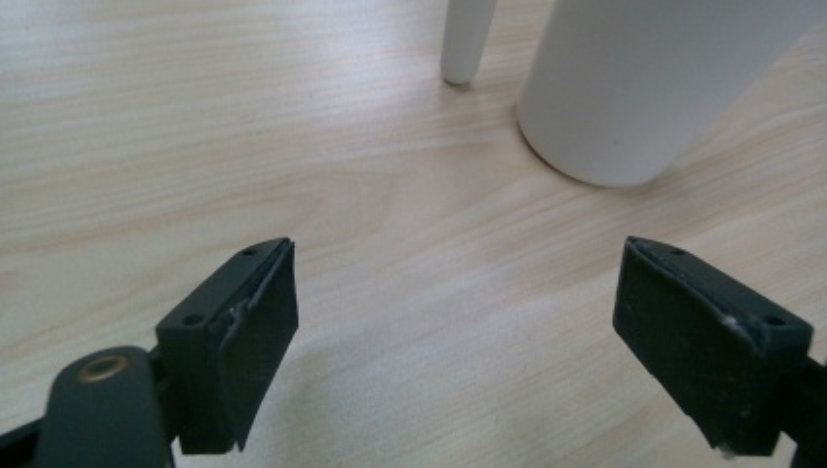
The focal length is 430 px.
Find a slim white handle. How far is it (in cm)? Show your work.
Pixel: (467, 38)
Opposite edges: (444, 37), (484, 44)
Apparent span = √((484 − 444)² + (44 − 37)²) = 41 px
True span ≈ 1.7 cm
Depth = focal length × true span ÷ apparent span = 430 × 1.7 ÷ 41 = 17.8 cm
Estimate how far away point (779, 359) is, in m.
0.061
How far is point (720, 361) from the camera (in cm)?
6.7
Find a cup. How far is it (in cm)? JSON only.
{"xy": [648, 82], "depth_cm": 13.0}
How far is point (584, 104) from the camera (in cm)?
14.7
